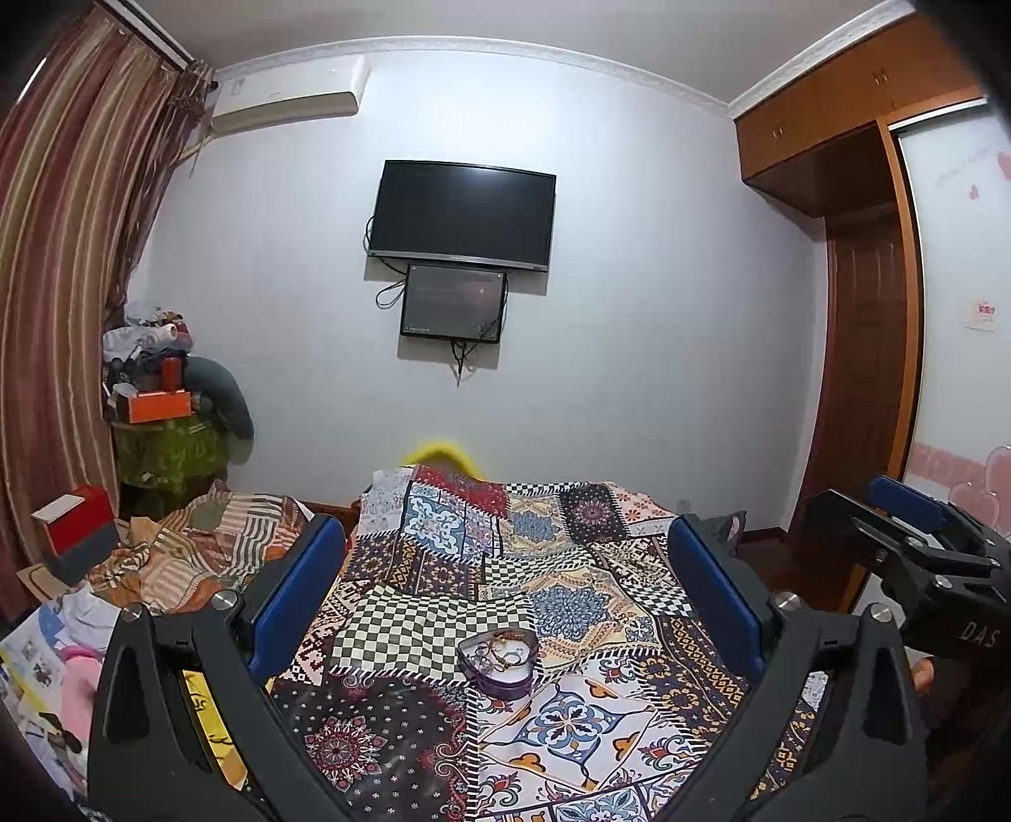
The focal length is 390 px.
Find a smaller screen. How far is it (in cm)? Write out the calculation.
Pixel: (454, 303)
Edges: (403, 300), (504, 312)
Span in the image = √((504 − 403)² + (312 − 300)²) = 102 px
Real span ≈ 40.2 cm
Distance from the camera = focal length × real span / span in the image = 390 × 40.2 / 102 = 153.7 cm
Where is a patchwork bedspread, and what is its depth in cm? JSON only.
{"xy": [556, 601], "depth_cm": 53.9}
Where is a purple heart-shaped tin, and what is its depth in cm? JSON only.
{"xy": [499, 661], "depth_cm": 38.9}
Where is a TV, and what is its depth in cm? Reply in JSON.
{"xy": [461, 215], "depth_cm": 140.9}
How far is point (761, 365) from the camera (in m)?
1.721
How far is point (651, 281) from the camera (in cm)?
159.4
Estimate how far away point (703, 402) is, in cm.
171.4
